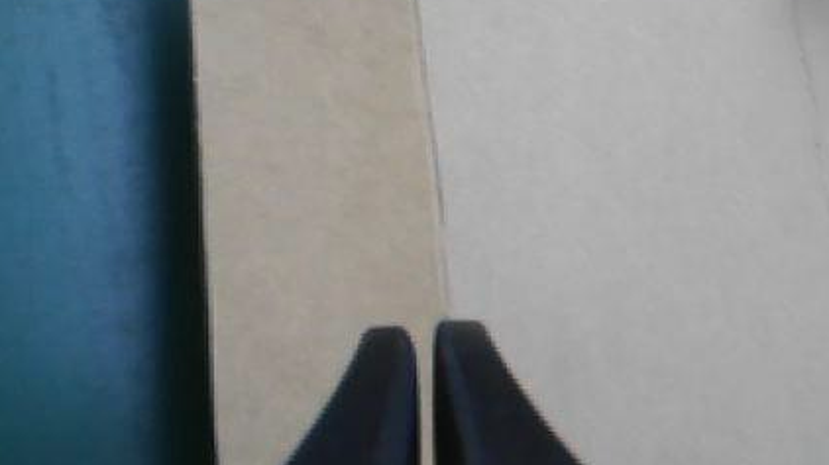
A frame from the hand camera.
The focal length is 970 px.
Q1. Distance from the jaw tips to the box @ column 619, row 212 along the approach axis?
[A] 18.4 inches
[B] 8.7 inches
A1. [B]

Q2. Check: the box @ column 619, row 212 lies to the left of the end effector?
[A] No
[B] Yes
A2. [A]

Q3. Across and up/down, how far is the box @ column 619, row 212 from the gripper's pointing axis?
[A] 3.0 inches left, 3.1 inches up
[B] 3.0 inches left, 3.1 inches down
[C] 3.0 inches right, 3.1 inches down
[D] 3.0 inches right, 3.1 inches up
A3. [C]

